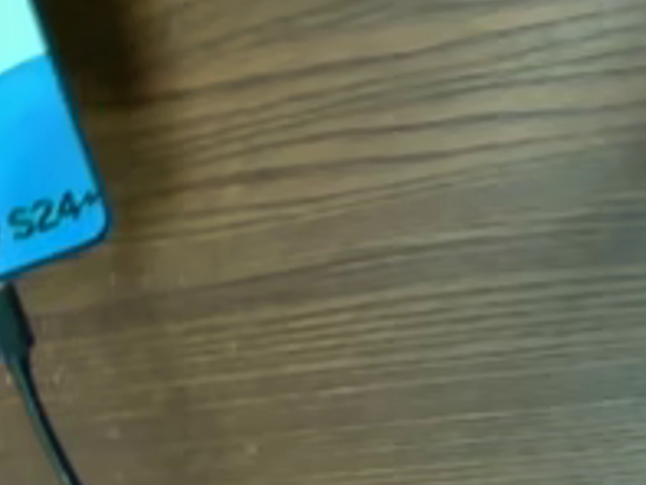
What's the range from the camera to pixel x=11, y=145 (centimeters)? 30.0 cm or so.
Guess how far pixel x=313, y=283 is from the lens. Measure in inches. 14.2 in.
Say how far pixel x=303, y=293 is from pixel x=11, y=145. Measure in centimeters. Somewhere around 10.8 cm.
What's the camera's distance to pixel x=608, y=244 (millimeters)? Estimated at 317 mm.
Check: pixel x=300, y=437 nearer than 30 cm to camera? no
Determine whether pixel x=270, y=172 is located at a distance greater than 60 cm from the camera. no
